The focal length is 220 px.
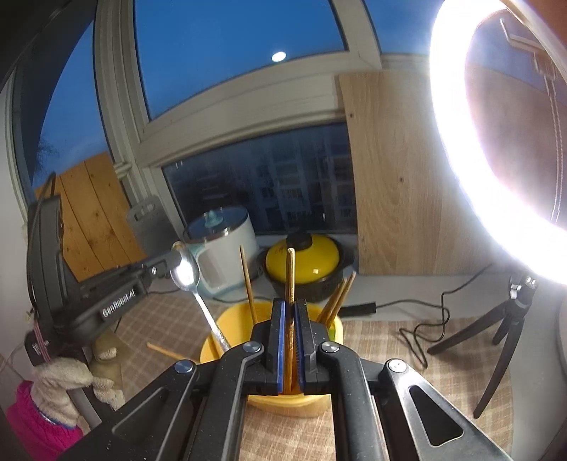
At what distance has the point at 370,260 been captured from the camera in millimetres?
435

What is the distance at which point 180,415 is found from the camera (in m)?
0.04

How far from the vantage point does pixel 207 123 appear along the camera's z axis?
433 mm

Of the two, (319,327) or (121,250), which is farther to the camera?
(121,250)

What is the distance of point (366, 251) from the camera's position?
1.408 feet

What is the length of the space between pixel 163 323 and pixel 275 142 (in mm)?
514

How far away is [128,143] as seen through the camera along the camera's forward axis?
0.52 metres

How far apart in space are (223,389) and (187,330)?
1.424 feet

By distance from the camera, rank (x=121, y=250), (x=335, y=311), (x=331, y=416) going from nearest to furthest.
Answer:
(x=335, y=311), (x=331, y=416), (x=121, y=250)

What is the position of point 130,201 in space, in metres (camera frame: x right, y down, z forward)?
(-0.529, -0.151, 0.594)

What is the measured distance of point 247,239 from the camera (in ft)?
1.59

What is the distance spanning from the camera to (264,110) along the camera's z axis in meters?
0.38

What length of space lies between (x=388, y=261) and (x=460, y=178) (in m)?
0.23

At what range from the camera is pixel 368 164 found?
0.35m

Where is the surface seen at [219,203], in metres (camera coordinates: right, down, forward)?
(-0.204, -0.130, 0.642)

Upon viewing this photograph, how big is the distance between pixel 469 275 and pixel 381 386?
1.584ft

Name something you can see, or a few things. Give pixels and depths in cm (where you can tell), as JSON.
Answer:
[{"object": "wooden chopstick", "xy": [290, 269]}, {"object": "yellow holder", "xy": [226, 319], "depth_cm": 24.7}, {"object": "spoon", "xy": [186, 271], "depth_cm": 21.5}, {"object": "tripod", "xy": [511, 343]}]

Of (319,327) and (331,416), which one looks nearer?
(319,327)
